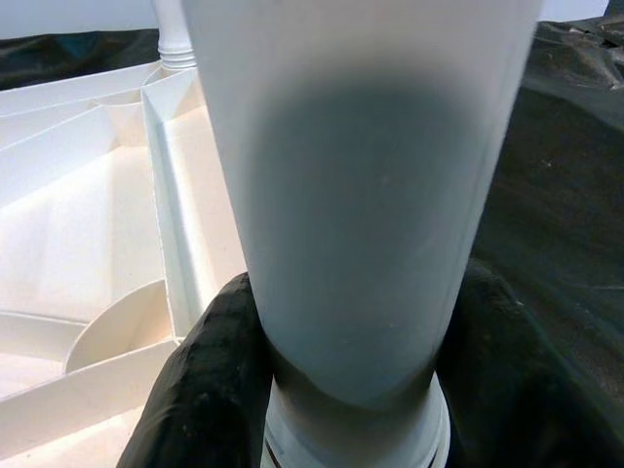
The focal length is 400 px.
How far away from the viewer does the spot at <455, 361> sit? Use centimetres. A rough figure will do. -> About 7 centimetres.
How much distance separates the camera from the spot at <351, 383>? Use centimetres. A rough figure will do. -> About 6 centimetres.
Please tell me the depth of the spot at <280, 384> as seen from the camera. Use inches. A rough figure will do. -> About 3 inches.
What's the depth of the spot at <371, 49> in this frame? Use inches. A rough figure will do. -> About 2 inches.
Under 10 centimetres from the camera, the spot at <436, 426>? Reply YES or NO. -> YES.
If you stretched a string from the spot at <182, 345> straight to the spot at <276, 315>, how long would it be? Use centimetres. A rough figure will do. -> About 2 centimetres.
